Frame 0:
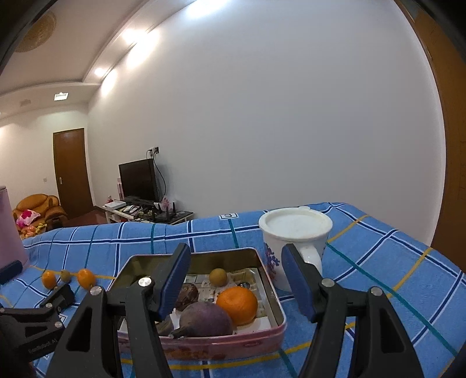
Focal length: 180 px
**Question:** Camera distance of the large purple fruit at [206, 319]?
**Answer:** 0.4 ft

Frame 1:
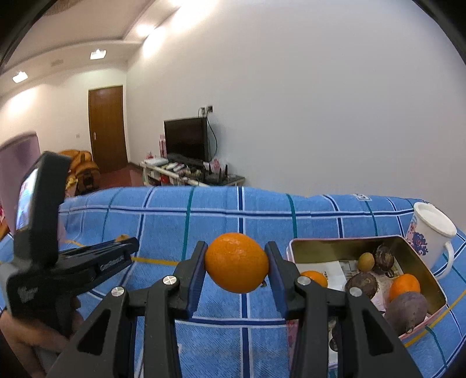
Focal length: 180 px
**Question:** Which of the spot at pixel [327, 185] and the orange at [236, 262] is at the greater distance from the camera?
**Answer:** the spot at pixel [327, 185]

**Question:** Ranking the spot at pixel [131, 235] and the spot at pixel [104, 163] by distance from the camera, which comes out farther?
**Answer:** the spot at pixel [104, 163]

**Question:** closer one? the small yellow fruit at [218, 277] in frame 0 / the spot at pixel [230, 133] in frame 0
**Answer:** the small yellow fruit at [218, 277] in frame 0

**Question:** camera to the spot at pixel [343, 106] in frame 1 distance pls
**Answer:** 2.8 ft

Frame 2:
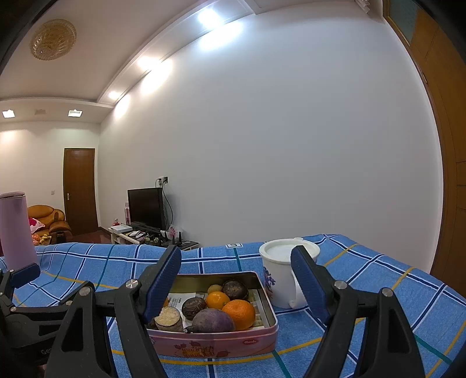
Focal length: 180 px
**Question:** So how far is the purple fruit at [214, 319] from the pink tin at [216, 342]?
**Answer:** 0.1 ft

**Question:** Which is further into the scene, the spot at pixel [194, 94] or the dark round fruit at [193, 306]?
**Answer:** the spot at pixel [194, 94]

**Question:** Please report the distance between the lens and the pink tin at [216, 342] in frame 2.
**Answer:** 0.5 ft

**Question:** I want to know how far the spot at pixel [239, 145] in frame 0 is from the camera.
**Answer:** 4.1 ft

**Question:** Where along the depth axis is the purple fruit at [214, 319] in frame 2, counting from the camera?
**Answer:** 0.5 ft

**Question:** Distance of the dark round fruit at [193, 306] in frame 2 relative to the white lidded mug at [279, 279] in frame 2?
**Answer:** 0.4 ft

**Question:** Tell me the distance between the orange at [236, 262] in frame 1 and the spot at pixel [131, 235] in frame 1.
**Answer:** 0.7 ft

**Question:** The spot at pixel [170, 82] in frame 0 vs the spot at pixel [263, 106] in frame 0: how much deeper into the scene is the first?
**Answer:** 1.1 ft

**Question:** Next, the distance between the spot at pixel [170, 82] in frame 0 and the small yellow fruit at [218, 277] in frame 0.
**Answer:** 6.1 ft

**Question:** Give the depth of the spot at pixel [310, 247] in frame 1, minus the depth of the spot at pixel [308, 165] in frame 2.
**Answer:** -2.9 ft

